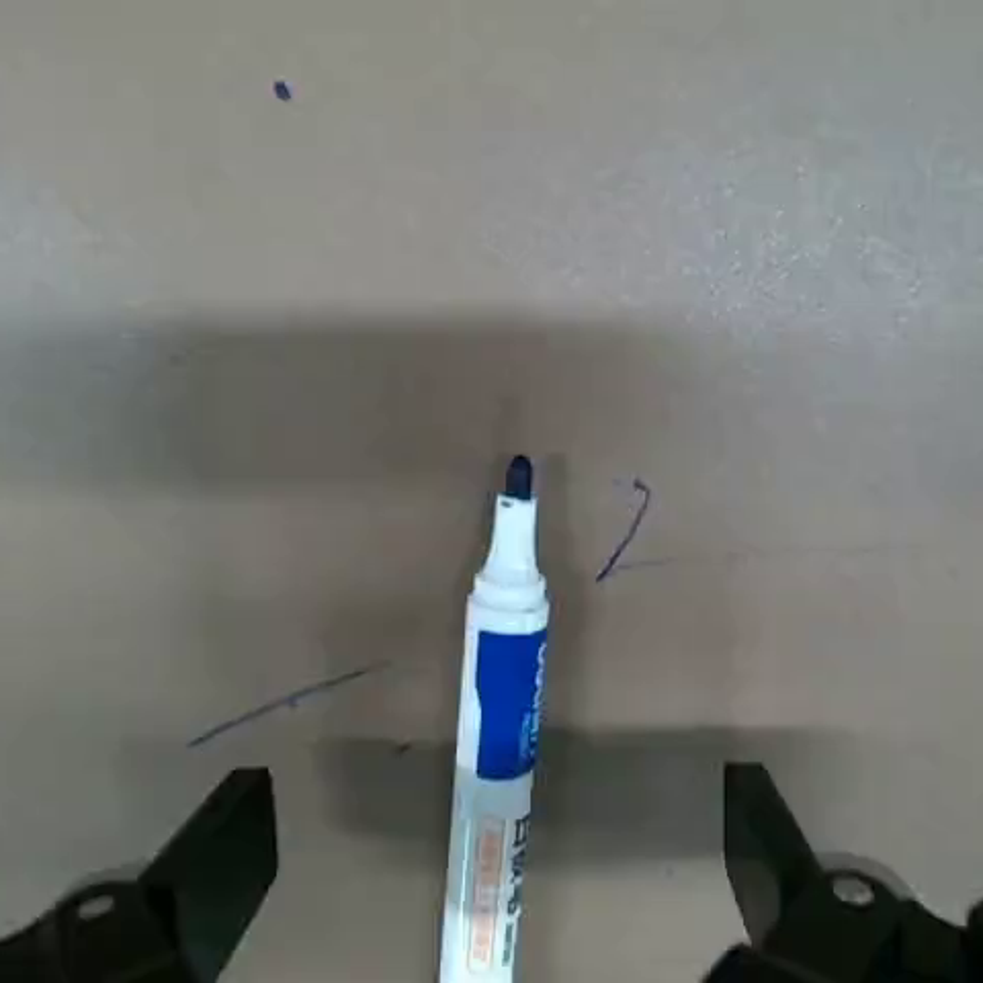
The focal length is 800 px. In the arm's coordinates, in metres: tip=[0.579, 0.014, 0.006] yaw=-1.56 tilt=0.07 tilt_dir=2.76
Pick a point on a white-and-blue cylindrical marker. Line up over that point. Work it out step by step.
White-and-blue cylindrical marker: at (502, 758)
Going straight down, the gripper lands at: (506, 772)
Error right in the picture: about 0.001 m
Error up in the picture: about 0.009 m
Picture right, in the arm's axes = (cos(yaw), sin(yaw)) = (cos(-1.56), sin(-1.56)) = (0.011, -1.000)
Picture up, in the arm's axes = (-sin(yaw), cos(yaw)) = (1.000, 0.011)
Move = error right * picture right + error up * picture up = 0.001 * (0.011, -1.000) + 0.009 * (1.000, 0.011) = (0.009, -0.001) m
New position = tip + move = (0.579, 0.014) + (0.009, -0.001) = (0.588, 0.013) m
Length of the move = sqrt(0.009^2 + (-0.001)^2) = 0.009 m
Lined up before the move (within 0.02 m)? 0.009 < 0.02, so yes
